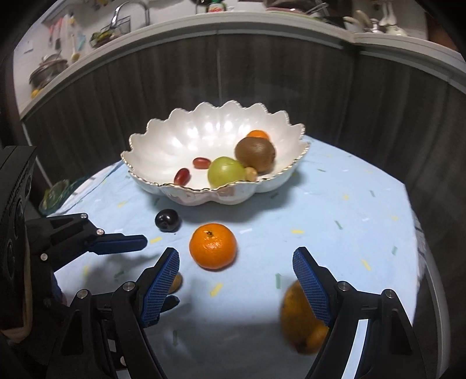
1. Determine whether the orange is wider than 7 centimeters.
no
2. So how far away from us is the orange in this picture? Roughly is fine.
approx. 16 centimeters
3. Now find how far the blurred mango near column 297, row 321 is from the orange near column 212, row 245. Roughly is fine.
approx. 10 centimeters
